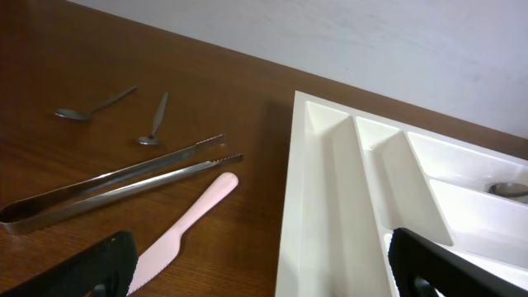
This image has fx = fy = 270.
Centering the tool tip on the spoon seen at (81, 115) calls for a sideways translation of 0.224 m to the left.
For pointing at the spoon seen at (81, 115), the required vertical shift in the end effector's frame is down.
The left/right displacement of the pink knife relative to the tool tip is 0.088 m to the left.
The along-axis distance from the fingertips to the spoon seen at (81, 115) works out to 0.238 m.
